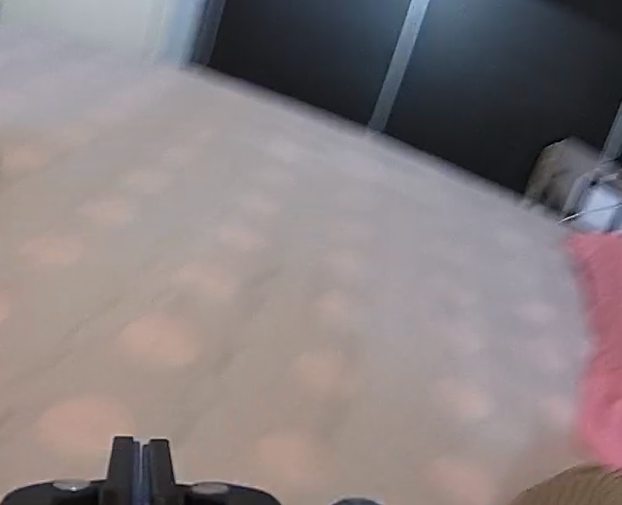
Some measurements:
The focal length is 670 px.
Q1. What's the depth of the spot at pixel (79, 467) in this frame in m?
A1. 0.47m

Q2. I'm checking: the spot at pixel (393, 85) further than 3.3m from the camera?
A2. no

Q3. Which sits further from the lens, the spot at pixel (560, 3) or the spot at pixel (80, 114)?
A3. the spot at pixel (560, 3)

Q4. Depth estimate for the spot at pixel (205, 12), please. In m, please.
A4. 2.26m

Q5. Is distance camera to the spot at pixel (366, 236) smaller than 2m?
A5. yes

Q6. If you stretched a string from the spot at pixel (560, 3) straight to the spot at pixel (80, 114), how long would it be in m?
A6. 1.68m

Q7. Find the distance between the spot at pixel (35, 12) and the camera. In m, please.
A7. 2.31m

